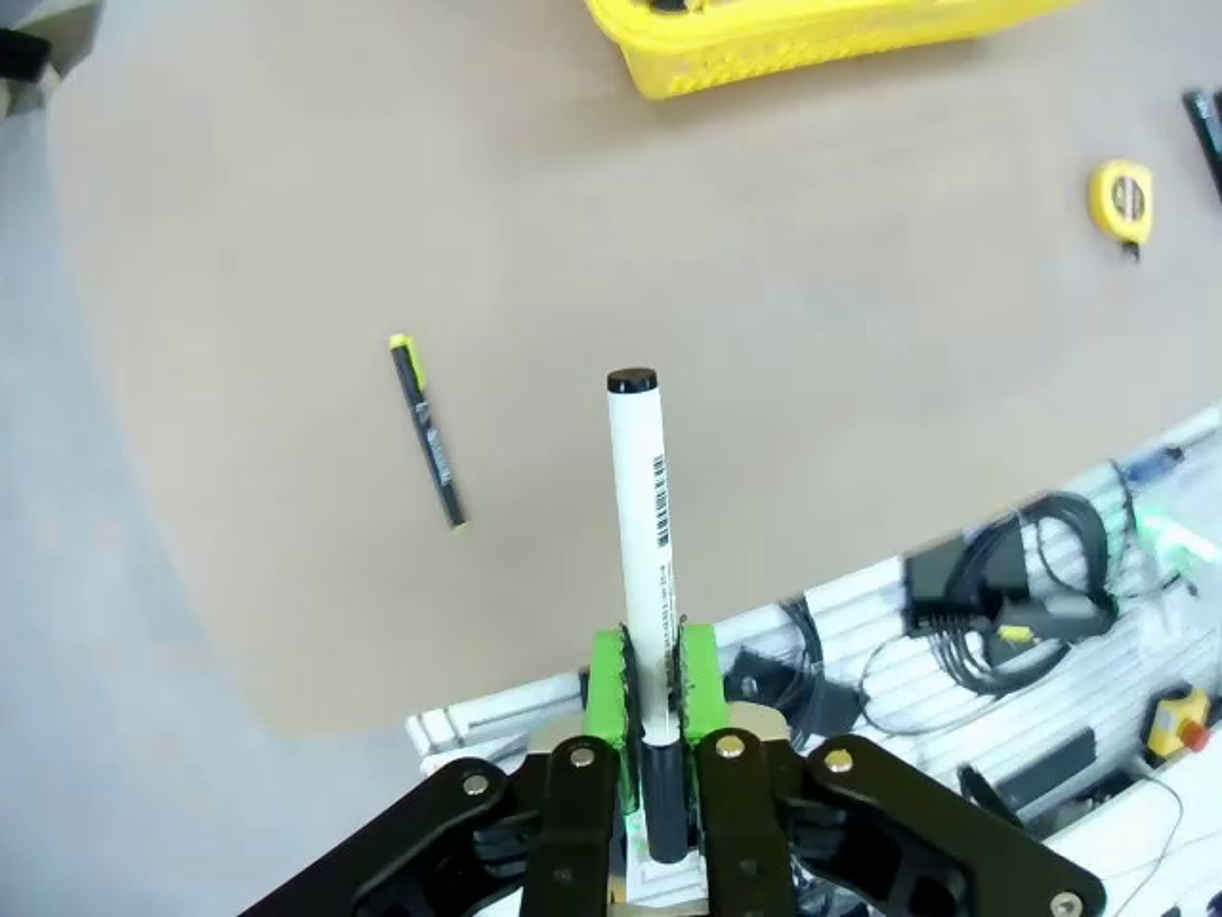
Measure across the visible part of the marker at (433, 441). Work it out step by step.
Physical size ≈ 13.2 cm
Endpoints: (398, 335), (461, 526)
Size in the image = √((461 − 398)² + (526 − 335)²) = 201 px
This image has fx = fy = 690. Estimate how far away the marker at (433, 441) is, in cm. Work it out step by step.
Depth = focal length × physical size ÷ size in the image = 690 × 13.2 ÷ 201 = 45.3 cm
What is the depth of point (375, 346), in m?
0.432
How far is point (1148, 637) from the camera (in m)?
0.644
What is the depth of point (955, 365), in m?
0.443
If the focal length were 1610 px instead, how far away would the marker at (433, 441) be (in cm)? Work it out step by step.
Depth = focal length × physical size ÷ size in the image = 1610 × 13.2 ÷ 201 = 105.7 cm
